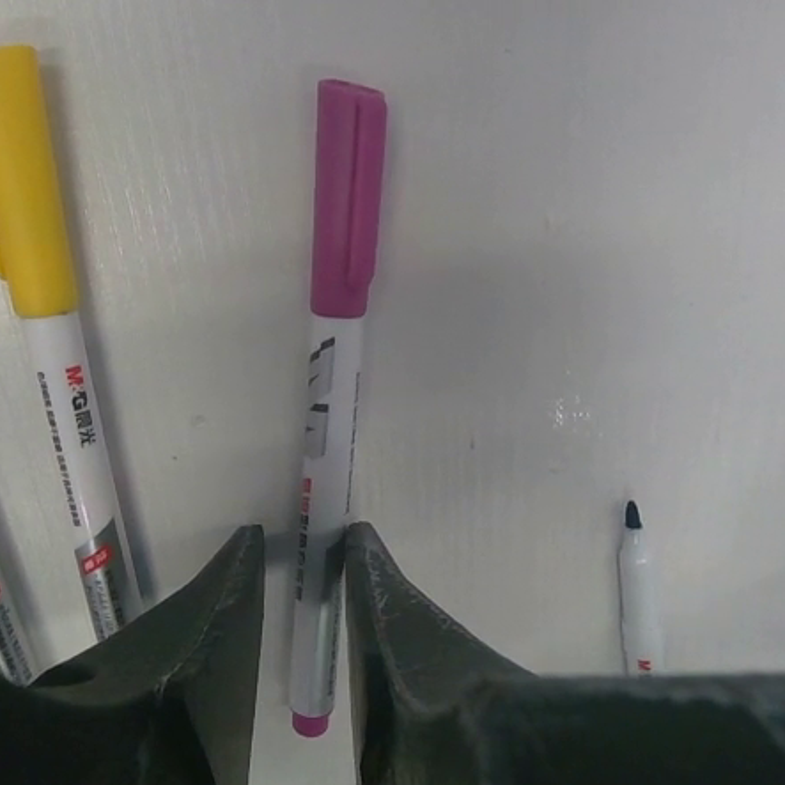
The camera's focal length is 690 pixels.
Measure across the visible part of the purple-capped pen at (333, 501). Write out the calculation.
True size ≈ 14.1 cm
Edges: (322, 733), (353, 85)
Size in pixels = √((353 - 322)² + (733 - 85)²) = 649 px
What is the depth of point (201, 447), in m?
0.141
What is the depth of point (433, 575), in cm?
16.4
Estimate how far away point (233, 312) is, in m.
0.133
